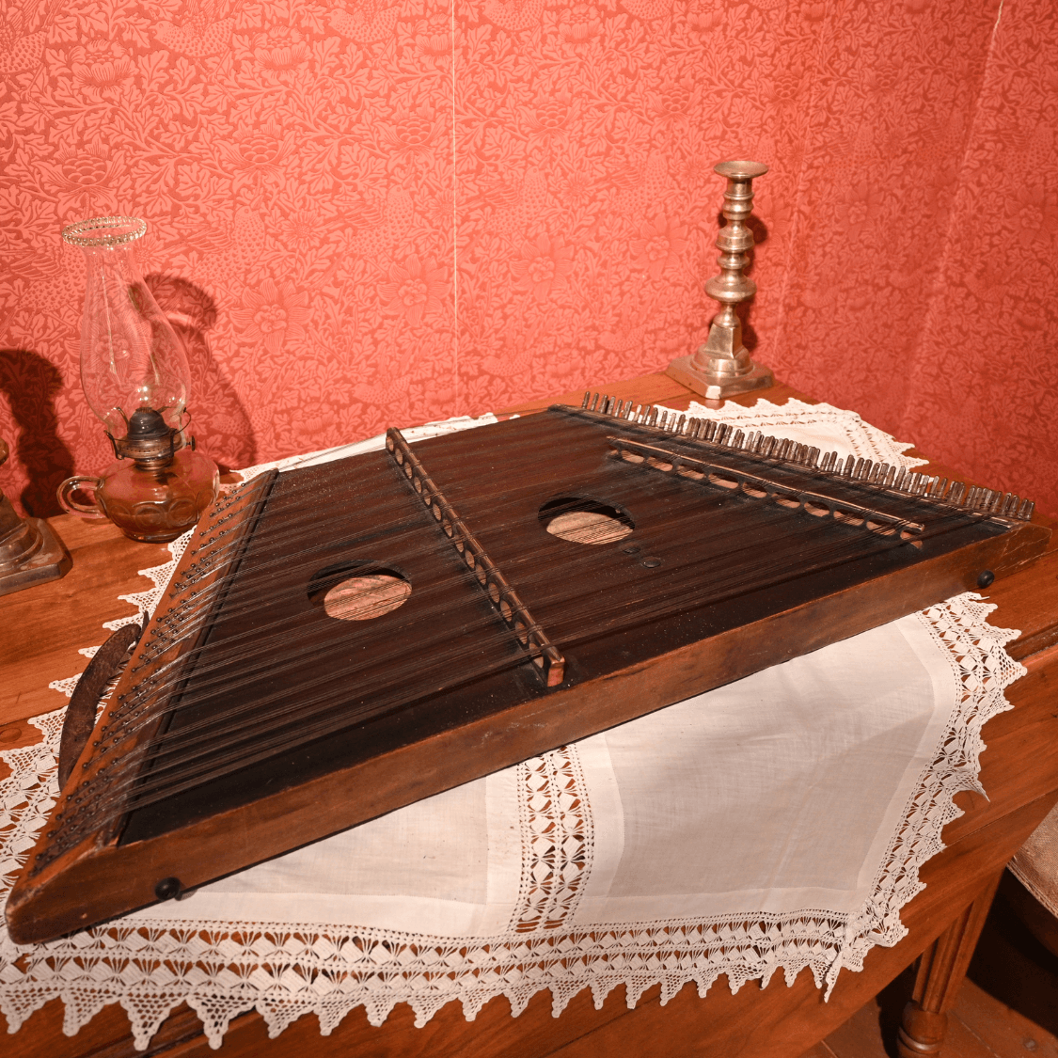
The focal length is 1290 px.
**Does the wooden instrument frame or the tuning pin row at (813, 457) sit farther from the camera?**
The tuning pin row

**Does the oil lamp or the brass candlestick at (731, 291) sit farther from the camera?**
The brass candlestick

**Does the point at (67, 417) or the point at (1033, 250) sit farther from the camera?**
The point at (1033, 250)

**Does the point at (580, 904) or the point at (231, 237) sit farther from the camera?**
The point at (231, 237)

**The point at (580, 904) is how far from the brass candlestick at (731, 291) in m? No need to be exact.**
Around 0.8 m

